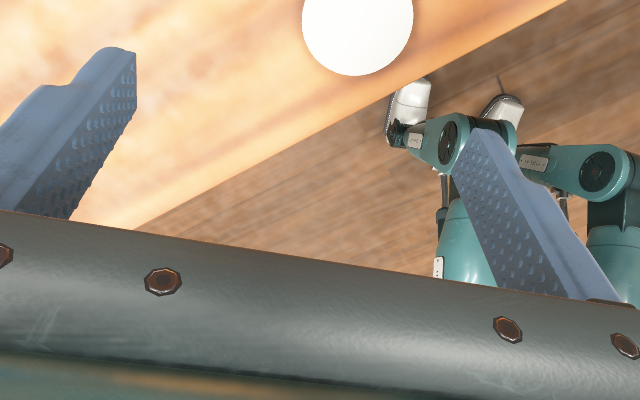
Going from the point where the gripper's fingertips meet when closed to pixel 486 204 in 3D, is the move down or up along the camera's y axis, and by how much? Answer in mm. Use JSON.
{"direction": "down", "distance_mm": 29}

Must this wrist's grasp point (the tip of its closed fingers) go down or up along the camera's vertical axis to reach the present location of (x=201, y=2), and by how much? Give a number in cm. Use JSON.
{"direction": "up", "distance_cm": 9.6}

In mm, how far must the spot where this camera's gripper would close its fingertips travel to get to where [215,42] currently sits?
178

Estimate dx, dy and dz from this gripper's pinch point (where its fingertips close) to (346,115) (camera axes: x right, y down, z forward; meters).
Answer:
(0.023, -0.035, 0.182)

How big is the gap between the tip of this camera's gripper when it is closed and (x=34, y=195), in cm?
8.7

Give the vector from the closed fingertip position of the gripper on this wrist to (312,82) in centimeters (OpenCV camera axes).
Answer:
(-0.2, -5.5, 16.5)

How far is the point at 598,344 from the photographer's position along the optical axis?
7.0cm

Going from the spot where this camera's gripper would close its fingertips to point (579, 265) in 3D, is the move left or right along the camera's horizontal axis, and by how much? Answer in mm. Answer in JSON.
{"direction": "right", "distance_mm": 65}

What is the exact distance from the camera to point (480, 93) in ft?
3.875

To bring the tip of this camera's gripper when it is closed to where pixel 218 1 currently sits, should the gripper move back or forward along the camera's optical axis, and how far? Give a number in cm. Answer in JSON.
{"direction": "forward", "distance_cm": 13.0}

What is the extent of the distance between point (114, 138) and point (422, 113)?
1.078 meters

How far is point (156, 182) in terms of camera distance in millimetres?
369

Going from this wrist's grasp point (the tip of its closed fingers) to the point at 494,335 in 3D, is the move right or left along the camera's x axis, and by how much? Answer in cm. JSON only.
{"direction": "right", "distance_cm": 2.9}

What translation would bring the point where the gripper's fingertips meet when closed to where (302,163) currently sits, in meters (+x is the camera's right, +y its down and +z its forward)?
(-0.048, -0.080, 1.165)

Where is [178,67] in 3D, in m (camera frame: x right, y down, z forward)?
(-0.097, -0.091, 0.307)

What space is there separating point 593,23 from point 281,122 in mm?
1068

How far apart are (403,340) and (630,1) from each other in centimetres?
130.1

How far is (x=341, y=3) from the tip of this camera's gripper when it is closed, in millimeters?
156

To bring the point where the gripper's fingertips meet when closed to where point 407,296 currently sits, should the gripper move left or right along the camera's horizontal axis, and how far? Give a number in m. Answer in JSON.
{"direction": "right", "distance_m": 0.017}

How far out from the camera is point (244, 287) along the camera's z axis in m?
0.061
